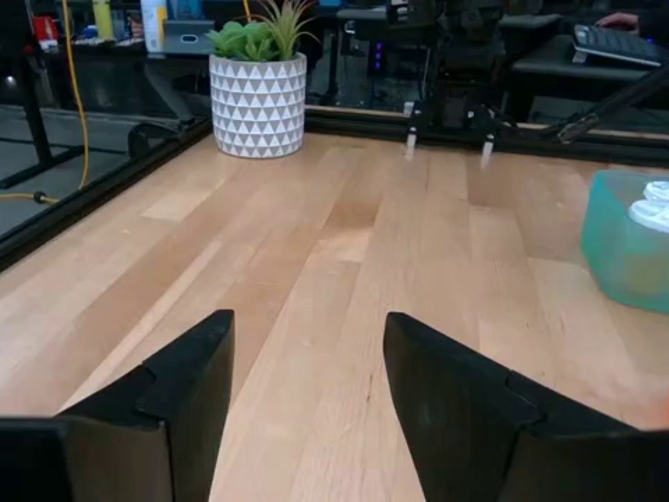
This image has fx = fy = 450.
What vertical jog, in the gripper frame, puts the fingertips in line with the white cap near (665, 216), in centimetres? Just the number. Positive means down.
2.8
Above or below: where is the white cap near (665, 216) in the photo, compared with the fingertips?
above
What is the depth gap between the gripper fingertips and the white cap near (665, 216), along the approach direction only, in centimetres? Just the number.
21.7
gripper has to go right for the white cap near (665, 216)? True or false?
true
